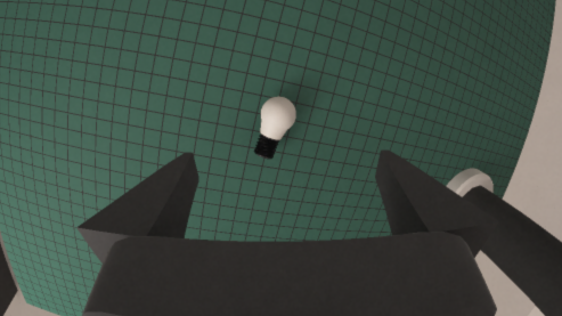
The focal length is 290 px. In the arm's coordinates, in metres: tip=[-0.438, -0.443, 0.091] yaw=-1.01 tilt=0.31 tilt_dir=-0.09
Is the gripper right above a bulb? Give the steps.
Bulb: pixel (274, 124)
Spot straight below the gripper: (263, 119)
Offset right in the image ≈ 0.007 m
Offset up in the image ≈ -0.003 m
Image right, in the arm's axes = (cos(yaw), sin(yaw)) = (cos(-1.01), sin(-1.01)) = (0.532, -0.847)
Image up, in the arm's axes = (-sin(yaw), cos(yaw)) = (0.847, 0.532)
Move = offset right × image right + offset up × image up = 0.007 × (0.532, -0.847) + (-0.003) × (0.847, 0.532) = (0.001, -0.008) m
Goal = tip + move = (-0.438, -0.443) + (0.001, -0.008) = (-0.437, -0.451) m
Length of the move = √(0.001² + (-0.008)²) = 0.008 m
Lined up (within 0.02 m)? 0.008 < 0.02, so yes
